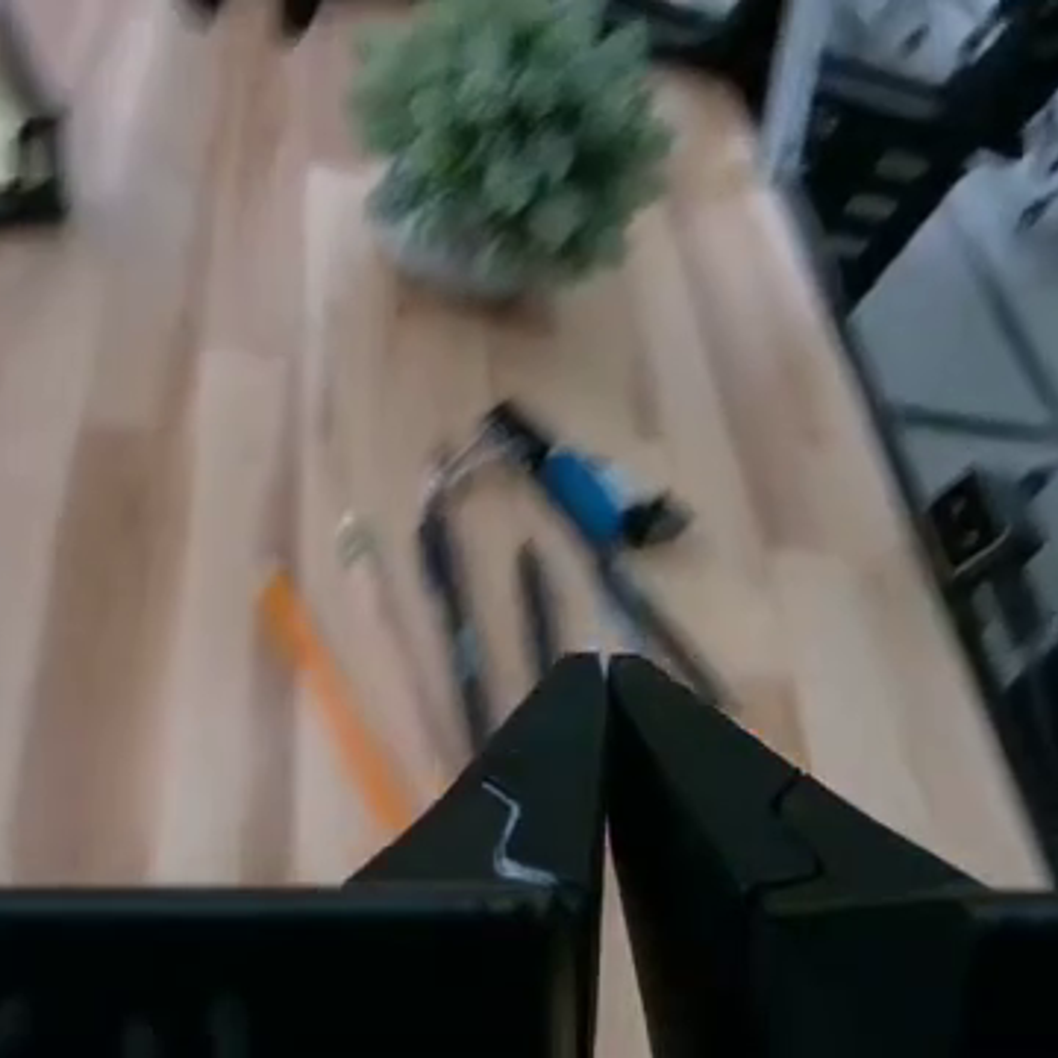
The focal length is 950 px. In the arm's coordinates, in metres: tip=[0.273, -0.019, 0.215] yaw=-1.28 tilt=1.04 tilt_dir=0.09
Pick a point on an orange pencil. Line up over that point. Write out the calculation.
Orange pencil: at (283, 612)
Where the gripper would land: (324, 1045)
Error right in the image ≈ -0.036 m
Error up in the image ≈ 0.142 m
Image right, in the arm's axes = (cos(yaw), sin(yaw)) = (cos(-1.28), sin(-1.28)) = (0.287, -0.958)
Image up, in the arm's axes = (-sin(yaw), cos(yaw)) = (0.958, 0.287)
Move = error right * image right + error up * image up = -0.036 * (0.287, -0.958) + 0.142 * (0.958, 0.287) = (0.126, 0.075) m
Goal = tip + move = (0.273, -0.019) + (0.126, 0.075) = (0.399, 0.056) m
Length of the move = sqrt(0.126^2 + 0.075^2) = 0.147 m
Lined up to begin with (within 0.02 m)? 0.147 >= 0.02, so no
